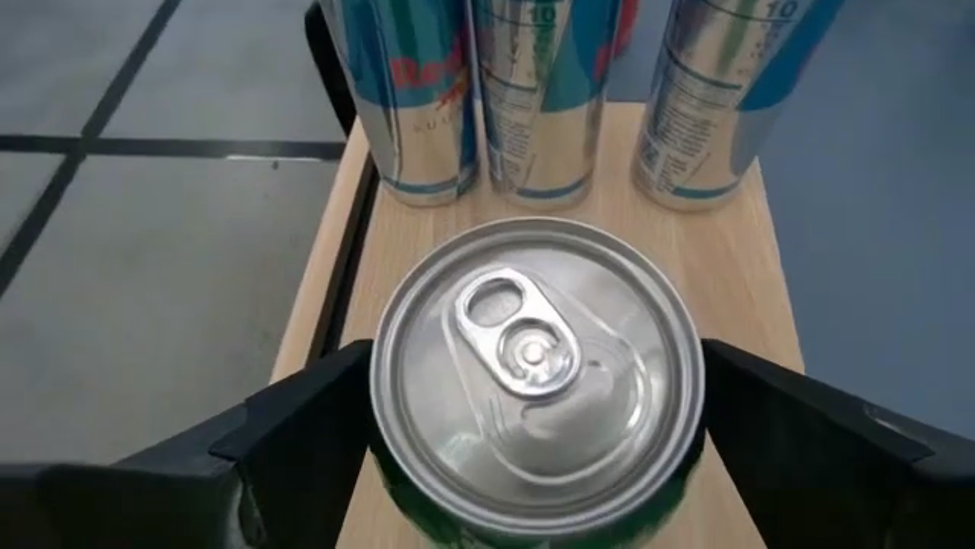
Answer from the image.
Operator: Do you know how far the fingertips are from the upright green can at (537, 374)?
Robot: 24 millimeters
